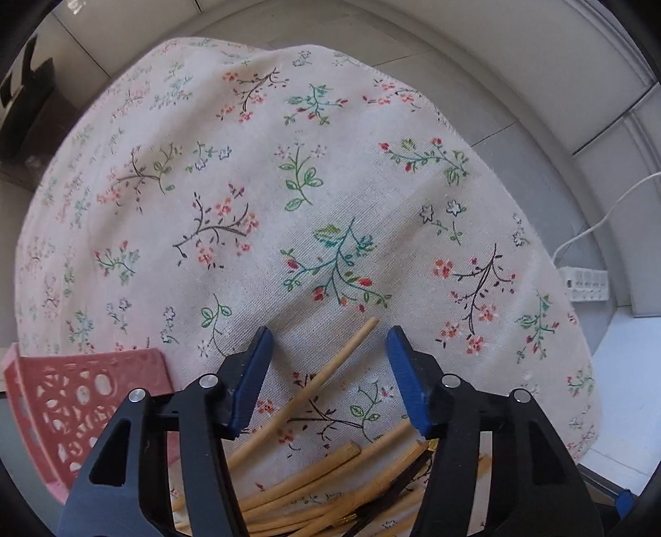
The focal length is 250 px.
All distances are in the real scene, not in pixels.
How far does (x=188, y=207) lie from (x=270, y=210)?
5.5 cm

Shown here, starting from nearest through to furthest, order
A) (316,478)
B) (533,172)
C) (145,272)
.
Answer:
1. (316,478)
2. (145,272)
3. (533,172)

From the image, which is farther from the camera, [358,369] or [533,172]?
[533,172]

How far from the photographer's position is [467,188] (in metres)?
0.125

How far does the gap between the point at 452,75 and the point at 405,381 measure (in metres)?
0.692

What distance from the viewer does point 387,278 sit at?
12.1 cm

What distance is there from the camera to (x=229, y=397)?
6.8 cm

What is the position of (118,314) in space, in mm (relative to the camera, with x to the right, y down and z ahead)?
(-147, 31, 130)

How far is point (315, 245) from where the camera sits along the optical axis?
124 millimetres

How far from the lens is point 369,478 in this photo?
4.19 inches

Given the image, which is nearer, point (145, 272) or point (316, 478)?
point (316, 478)

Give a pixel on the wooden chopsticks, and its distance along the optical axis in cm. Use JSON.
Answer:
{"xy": [314, 384], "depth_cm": 11.6}

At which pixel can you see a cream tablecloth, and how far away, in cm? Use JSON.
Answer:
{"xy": [330, 186], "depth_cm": 12.8}

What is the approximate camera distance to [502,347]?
0.113m

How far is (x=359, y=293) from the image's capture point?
120 millimetres

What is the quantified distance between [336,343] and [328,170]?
0.089m

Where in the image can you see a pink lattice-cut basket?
[78,405]

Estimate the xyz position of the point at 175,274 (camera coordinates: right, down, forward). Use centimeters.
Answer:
(-9.1, 0.2, 13.0)

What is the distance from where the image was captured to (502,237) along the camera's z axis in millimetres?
120

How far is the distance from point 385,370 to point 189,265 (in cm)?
12.0
